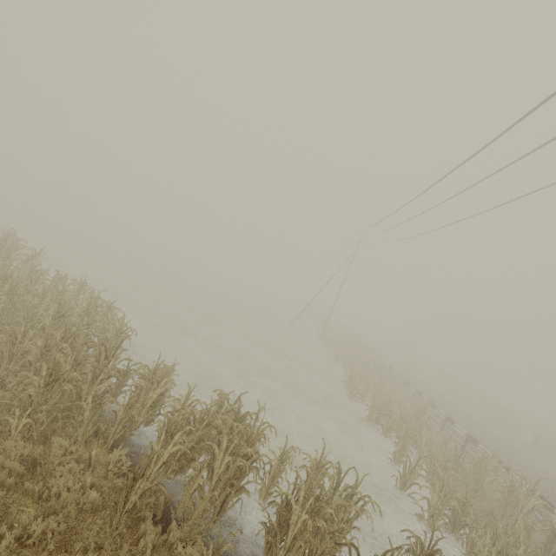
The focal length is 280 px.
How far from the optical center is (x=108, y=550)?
3965mm

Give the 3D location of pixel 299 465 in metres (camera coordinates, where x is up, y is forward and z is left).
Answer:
(-6.02, 8.95, -0.68)

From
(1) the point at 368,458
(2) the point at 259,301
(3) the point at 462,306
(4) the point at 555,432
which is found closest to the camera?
(1) the point at 368,458

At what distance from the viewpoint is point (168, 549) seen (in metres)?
4.54

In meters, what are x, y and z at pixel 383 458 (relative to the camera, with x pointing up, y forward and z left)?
(-7.78, 11.99, -4.55)

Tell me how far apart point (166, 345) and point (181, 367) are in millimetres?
2387

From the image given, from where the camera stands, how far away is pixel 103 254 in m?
29.5

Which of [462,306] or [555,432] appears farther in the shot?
[462,306]

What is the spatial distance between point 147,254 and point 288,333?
2905 centimetres

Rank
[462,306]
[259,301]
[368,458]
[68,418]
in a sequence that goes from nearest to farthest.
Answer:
1. [68,418]
2. [368,458]
3. [259,301]
4. [462,306]

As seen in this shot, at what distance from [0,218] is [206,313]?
67.2 feet

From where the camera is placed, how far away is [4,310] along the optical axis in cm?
817

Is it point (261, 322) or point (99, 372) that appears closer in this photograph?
point (99, 372)

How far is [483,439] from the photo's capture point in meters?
17.5

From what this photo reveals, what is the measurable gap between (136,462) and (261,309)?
110ft

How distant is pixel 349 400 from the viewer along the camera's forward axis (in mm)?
15914

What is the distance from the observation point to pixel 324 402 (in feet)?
50.6

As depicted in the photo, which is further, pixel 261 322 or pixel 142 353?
pixel 261 322

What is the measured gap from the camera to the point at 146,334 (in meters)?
14.1
